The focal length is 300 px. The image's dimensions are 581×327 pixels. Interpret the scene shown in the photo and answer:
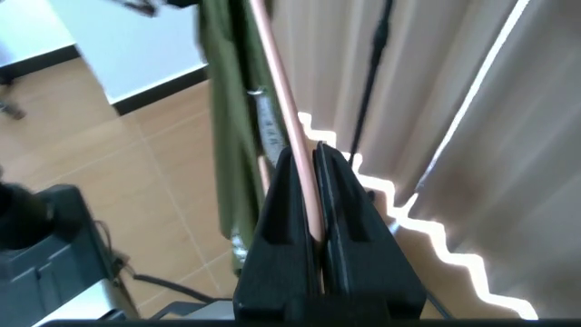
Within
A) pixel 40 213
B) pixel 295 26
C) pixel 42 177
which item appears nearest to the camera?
pixel 40 213

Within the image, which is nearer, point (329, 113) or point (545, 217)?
point (545, 217)

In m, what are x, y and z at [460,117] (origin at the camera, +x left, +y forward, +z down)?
(-0.419, 0.719, -0.113)

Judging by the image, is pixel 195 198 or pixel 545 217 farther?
pixel 195 198

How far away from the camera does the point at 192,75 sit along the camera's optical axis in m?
1.77

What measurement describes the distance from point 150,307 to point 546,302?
127.4cm

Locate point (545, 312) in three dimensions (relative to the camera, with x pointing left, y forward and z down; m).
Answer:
(-0.751, 0.861, 0.435)

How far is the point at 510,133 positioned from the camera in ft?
2.10

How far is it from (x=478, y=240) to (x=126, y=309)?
960 millimetres

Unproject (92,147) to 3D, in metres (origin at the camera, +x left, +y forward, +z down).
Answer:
(1.070, 1.589, -0.088)

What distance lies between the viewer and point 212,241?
1.21m

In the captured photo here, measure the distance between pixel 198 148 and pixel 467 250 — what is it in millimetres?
1232

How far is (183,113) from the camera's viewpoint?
65.08 inches

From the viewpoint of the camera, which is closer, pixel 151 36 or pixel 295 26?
pixel 295 26

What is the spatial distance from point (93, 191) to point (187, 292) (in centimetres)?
74.8

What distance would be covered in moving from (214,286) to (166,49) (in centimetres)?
126.8

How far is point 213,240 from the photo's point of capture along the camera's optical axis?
1212mm

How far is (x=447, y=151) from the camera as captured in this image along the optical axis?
2.669 feet

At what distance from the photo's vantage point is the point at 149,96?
1.73 m

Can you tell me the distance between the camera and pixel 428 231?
1.07 meters

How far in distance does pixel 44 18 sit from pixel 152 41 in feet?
3.48

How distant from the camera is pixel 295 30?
3.326 feet

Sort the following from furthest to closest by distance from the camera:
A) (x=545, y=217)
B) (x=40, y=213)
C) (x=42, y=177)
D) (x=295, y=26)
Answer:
(x=42, y=177) → (x=295, y=26) → (x=545, y=217) → (x=40, y=213)
